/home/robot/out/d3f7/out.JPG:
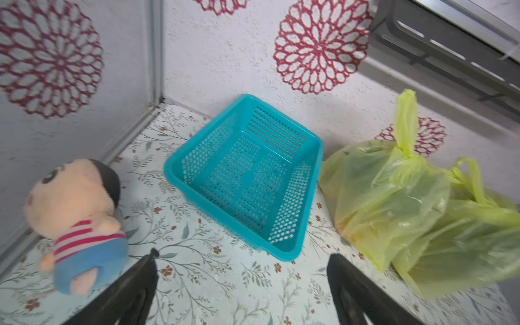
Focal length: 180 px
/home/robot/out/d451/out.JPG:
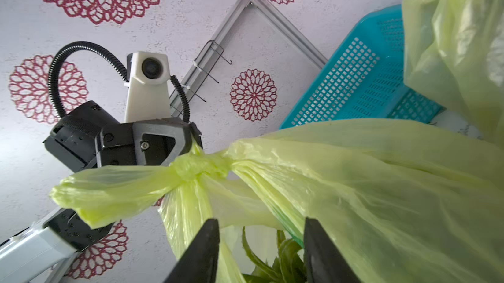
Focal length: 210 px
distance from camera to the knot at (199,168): 14.1 centimetres.
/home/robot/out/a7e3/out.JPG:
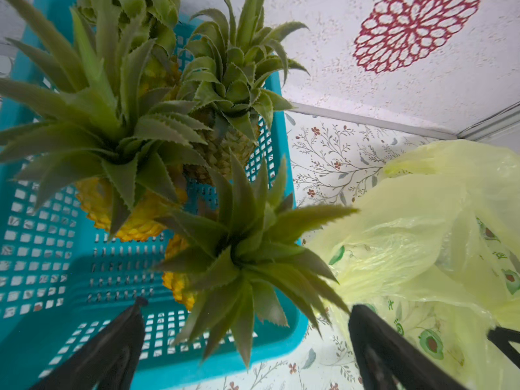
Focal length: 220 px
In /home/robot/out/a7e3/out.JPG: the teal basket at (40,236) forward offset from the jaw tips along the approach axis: 9.9 centimetres.
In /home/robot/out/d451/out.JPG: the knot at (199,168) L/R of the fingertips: Left.
